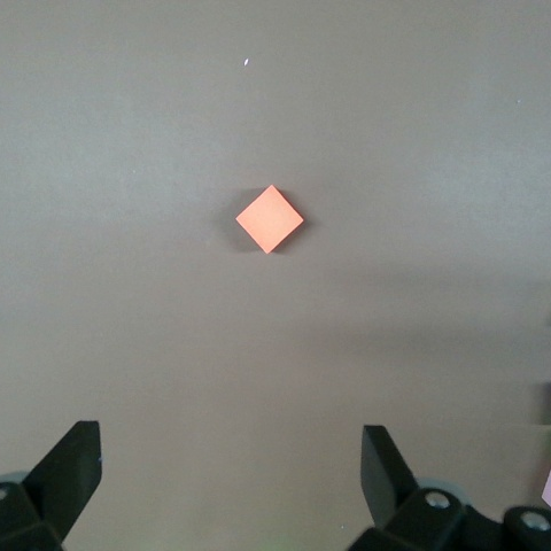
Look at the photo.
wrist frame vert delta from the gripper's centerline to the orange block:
10.4 cm up
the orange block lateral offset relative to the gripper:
2.3 cm right
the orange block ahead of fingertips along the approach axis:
39.9 cm
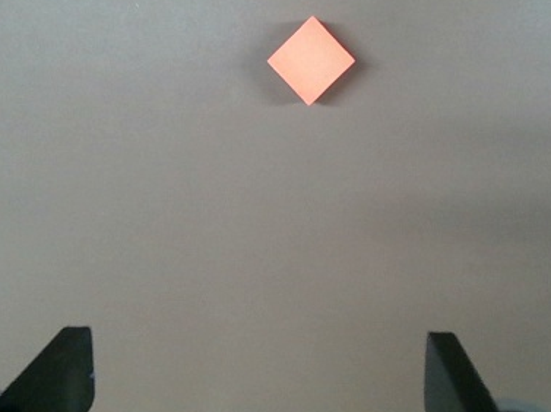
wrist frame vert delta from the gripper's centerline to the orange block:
11.2 cm up
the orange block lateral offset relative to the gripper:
2.5 cm right
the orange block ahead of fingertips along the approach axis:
38.9 cm
